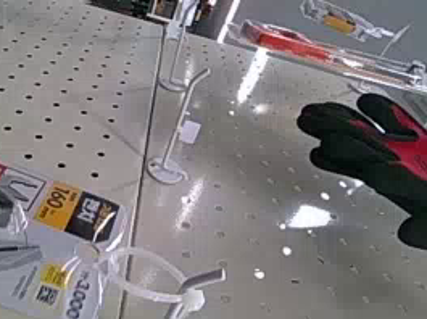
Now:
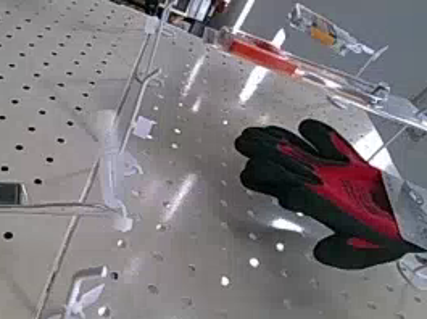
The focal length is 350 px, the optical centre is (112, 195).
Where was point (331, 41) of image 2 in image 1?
[349, 28]
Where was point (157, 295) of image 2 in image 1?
[231, 305]
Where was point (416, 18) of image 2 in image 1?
[410, 0]
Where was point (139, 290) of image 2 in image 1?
[213, 303]
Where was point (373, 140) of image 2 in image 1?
hidden
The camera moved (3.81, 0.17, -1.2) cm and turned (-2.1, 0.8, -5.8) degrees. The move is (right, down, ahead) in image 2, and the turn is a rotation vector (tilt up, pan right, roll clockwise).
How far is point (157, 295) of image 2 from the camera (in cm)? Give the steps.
Same point in image 1: (231, 305)
Lens distortion: small
Without the rotation = (231, 305) rotated by (2.1, -0.8, 5.8) degrees = (213, 302)
Disparity in x = 213 - 157 = 56 px
Pixels from centre = 213 - 112 = 101 px
Depth = (focal length · move right - pixels from centre · move ahead) / disparity = (350 · 3.81 - 101 · (-1.2)) / 56 = (1333.5 - (-121.2)) / 56 = 1454.7 / 56 = 26.0 cm
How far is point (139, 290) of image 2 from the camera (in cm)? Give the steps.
Same point in image 1: (213, 303)
Lens distortion: small
Without the rotation = (213, 303) rotated by (2.1, -0.8, 5.8) degrees = (196, 298)
Disparity in x = 196 - 139 = 57 px
Pixels from centre = 196 - 112 = 84 px
Depth = (focal length · move right - pixels from centre · move ahead) / disparity = (350 · 3.81 - 84 · (-1.2)) / 57 = (1333.5 - (-100.8)) / 57 = 1434.3 / 57 = 25.2 cm
